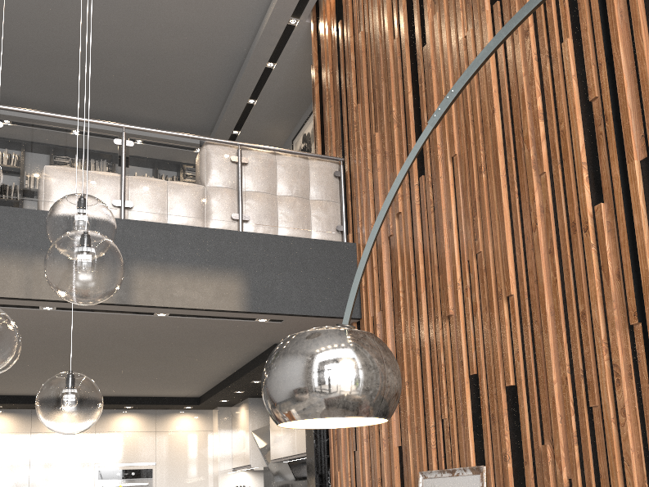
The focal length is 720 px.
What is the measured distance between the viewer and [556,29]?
359 cm

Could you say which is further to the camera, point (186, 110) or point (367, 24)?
point (186, 110)

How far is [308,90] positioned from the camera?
8302mm

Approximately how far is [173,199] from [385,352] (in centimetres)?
397

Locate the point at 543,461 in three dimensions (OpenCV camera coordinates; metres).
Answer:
(1.03, 1.01, 3.21)

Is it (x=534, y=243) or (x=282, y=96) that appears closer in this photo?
(x=534, y=243)

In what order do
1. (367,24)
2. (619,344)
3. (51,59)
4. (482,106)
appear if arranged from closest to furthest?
(619,344) < (482,106) < (367,24) < (51,59)

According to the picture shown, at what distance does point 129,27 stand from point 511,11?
473cm

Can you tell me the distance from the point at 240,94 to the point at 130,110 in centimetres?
154

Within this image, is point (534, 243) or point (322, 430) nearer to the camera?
point (534, 243)

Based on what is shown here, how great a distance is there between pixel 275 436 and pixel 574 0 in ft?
17.4

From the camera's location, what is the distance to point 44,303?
15.5ft

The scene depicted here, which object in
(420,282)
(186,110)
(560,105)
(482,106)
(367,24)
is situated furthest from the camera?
(186,110)

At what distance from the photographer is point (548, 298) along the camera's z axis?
11.1 feet

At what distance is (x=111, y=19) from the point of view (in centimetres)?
745

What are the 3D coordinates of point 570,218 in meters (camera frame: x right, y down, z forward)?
(1.13, -0.11, 3.29)

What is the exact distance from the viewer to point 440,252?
4377 millimetres

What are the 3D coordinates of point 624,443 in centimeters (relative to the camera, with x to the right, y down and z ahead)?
(122, 80, 278)

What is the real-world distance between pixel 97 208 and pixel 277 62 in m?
5.48

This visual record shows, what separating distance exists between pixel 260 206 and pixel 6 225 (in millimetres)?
1737

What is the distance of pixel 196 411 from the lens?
30.9ft

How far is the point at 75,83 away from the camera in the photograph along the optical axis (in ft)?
27.7

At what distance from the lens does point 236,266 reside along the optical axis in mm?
5197
